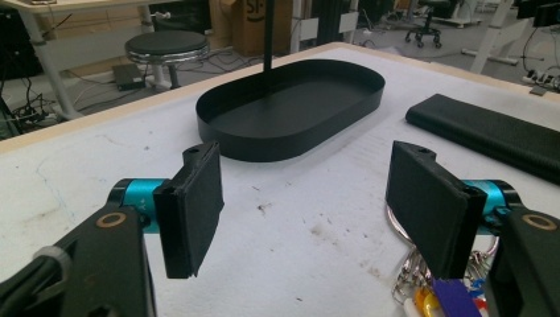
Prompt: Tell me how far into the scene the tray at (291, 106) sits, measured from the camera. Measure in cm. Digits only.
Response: 40.8

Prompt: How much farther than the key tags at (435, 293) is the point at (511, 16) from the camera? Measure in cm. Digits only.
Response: 197.8

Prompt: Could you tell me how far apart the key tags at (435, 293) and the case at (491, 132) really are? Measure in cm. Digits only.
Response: 25.0

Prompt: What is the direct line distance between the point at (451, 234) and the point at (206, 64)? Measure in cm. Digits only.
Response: 260.5

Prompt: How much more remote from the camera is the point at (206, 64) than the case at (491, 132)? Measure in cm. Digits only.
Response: 212.1

